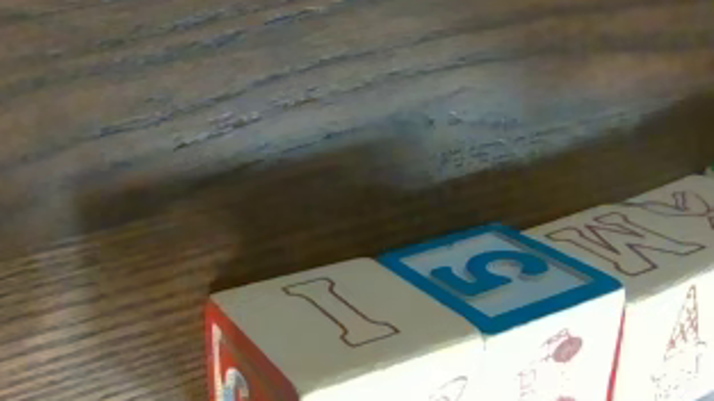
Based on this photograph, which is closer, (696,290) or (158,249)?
(158,249)

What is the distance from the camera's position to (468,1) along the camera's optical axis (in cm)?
12.6

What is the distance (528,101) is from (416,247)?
0.034 metres

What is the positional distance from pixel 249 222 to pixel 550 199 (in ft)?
0.219

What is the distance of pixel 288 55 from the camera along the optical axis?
11.0 cm

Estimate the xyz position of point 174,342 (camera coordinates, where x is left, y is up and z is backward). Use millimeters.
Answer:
(29, -23, -114)

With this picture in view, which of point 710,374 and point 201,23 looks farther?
point 710,374

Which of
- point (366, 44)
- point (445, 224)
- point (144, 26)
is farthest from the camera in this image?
point (445, 224)

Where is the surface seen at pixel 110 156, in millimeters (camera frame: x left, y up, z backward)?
(34, 6, -99)

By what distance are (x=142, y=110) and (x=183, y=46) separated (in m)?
0.010

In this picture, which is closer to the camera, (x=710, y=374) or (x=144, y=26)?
(x=144, y=26)

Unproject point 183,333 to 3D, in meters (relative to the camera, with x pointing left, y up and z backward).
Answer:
(0.028, -0.021, -0.115)

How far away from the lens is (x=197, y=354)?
11.8cm

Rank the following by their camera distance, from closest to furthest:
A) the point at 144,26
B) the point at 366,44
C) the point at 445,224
1. the point at 144,26
2. the point at 366,44
3. the point at 445,224

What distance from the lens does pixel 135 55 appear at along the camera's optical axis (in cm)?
9.7

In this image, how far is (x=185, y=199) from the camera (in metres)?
0.108

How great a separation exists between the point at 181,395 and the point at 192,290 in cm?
1.9

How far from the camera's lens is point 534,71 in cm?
14.0

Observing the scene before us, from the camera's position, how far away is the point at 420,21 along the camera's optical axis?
12.2cm

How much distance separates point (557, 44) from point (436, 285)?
5.2 centimetres

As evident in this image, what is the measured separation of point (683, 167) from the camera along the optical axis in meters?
0.175

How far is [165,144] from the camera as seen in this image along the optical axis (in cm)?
10.3
